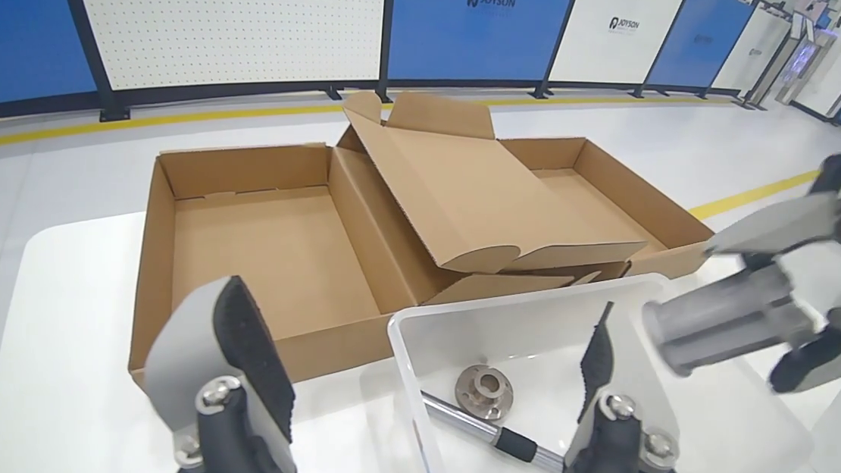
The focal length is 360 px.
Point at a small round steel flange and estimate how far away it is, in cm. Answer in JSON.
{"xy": [487, 390], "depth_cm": 34.4}
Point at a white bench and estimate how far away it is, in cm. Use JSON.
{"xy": [57, 379], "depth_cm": 32.0}
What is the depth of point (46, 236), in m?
0.43
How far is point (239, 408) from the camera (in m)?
0.08
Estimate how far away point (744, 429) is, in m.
0.30
